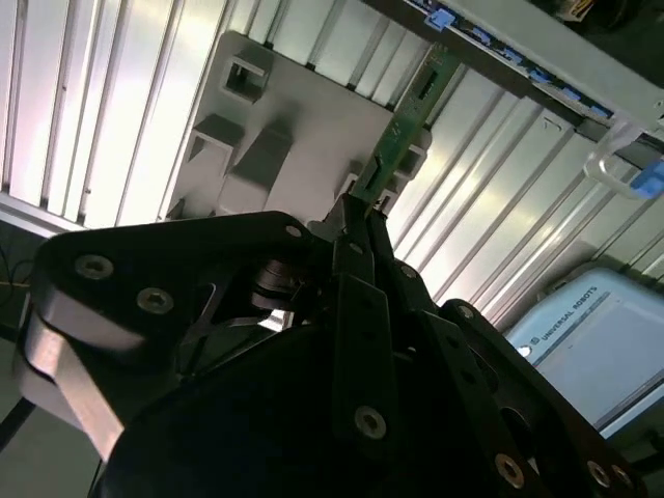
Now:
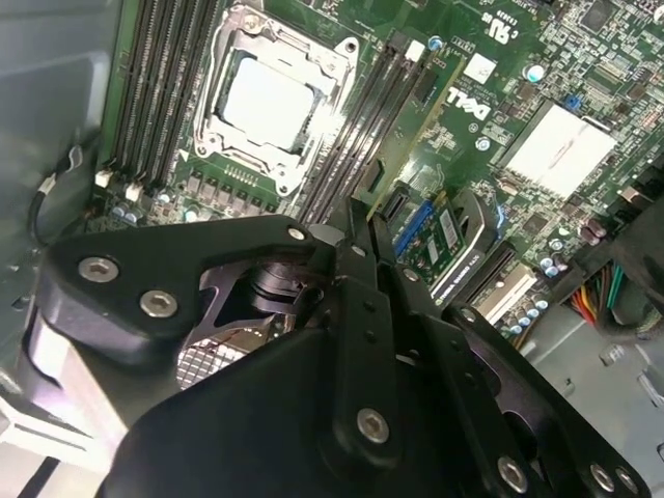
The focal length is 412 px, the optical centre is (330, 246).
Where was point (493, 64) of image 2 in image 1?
out of view
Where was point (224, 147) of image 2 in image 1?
out of view
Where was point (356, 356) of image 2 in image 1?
on the gripper
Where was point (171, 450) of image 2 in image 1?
on the gripper
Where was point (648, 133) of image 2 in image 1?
out of view
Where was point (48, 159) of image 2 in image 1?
out of view
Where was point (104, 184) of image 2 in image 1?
out of view
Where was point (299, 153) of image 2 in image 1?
out of view
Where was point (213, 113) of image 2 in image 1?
out of view
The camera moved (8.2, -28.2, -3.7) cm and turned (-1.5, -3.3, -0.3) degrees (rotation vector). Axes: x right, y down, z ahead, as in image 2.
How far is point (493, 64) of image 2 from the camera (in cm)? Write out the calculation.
In image 1: out of view, so can't triangulate
Estimated depth ~ 21.6 cm
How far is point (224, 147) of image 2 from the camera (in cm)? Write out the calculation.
In image 1: out of view, so can't triangulate
Estimated depth ~ 25.1 cm
